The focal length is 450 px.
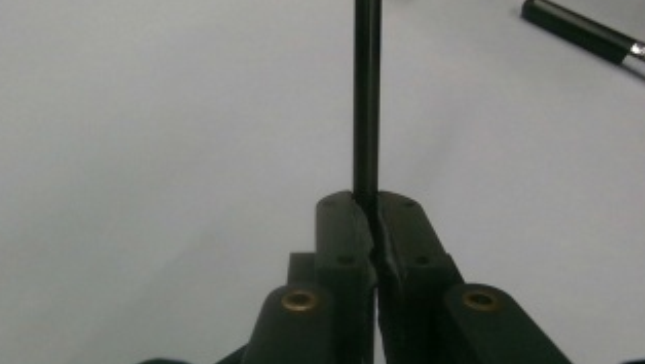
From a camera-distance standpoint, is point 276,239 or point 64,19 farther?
point 64,19

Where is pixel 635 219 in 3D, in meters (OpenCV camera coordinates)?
(0.157, 0.019, 0.220)

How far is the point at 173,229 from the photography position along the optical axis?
0.184 metres

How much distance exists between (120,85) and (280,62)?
3.47 inches

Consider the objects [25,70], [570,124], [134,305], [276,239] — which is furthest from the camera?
[570,124]

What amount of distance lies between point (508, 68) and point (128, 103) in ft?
0.750

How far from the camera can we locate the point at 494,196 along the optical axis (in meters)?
0.218

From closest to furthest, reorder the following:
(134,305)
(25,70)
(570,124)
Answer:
(134,305)
(25,70)
(570,124)

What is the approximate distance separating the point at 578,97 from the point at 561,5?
11.7 centimetres

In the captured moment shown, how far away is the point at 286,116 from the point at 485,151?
107 mm

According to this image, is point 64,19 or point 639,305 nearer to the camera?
point 639,305

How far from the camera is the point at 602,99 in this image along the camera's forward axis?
281mm

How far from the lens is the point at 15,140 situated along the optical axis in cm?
20.3

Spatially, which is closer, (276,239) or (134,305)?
(134,305)

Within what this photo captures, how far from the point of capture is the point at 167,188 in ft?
0.647

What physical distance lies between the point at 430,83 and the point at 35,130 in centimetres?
21.0

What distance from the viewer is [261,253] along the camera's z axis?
7.16 inches

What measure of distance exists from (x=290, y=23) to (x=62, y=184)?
16.9 cm

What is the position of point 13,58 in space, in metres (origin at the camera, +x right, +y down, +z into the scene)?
(-0.164, -0.065, 0.238)

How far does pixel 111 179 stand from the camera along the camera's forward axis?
0.644 ft

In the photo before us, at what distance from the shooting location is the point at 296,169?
21.3 centimetres

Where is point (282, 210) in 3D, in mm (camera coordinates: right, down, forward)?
(-18, 13, 197)

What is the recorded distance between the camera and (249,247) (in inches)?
7.19
